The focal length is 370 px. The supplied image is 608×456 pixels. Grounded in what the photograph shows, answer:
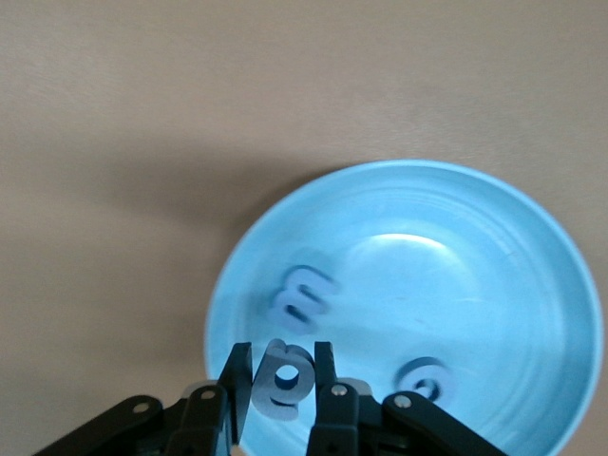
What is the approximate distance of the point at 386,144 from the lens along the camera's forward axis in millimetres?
191

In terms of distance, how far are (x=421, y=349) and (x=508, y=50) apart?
16.2 cm

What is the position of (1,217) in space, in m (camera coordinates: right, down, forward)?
(-0.172, -0.007, 0.206)

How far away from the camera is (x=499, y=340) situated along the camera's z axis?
20.0 centimetres

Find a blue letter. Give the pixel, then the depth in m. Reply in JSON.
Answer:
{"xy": [282, 379], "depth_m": 0.156}

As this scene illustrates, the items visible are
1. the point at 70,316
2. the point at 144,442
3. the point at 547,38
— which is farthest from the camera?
the point at 70,316

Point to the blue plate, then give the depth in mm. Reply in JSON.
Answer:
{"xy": [533, 247], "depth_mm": 185}

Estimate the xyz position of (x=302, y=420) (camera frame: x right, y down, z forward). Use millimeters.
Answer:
(-2, 109, 209)

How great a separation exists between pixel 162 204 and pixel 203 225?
0.082 ft

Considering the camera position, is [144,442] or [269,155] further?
[269,155]

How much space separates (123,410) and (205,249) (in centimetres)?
10.7

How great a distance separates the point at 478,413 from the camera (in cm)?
20.4

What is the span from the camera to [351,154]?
7.59 inches

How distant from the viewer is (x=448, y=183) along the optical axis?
17.8 centimetres

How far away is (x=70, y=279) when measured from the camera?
0.693 ft

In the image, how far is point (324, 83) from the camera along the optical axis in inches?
7.36

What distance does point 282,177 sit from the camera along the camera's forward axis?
7.72 inches

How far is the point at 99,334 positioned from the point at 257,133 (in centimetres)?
15.1

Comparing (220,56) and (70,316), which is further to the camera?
(70,316)
